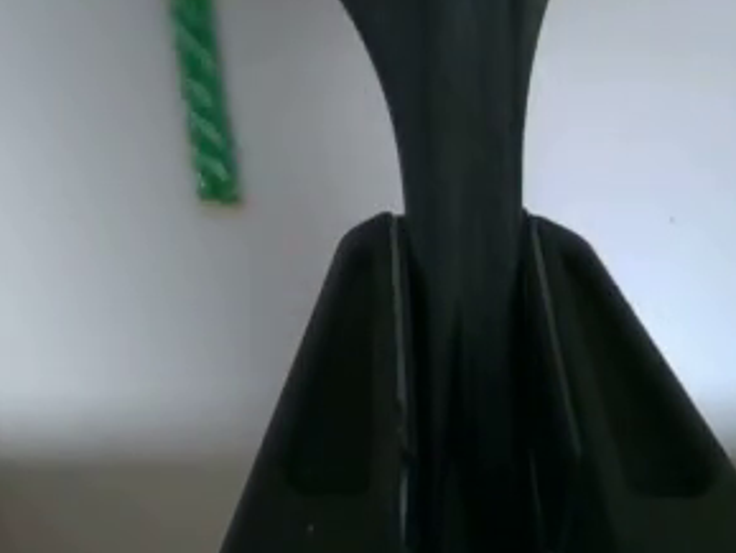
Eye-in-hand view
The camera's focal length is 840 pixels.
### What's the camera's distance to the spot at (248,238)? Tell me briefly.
It's about 299 mm away.

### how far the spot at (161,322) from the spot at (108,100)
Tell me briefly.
roughly 83 mm

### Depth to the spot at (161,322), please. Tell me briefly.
314 mm or so.

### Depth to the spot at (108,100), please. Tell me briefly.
Around 286 mm.

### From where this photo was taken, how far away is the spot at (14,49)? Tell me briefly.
Depth: 282 mm.

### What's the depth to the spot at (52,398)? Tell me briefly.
Roughly 328 mm from the viewpoint.

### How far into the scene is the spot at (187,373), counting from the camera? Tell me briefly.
321 mm from the camera.

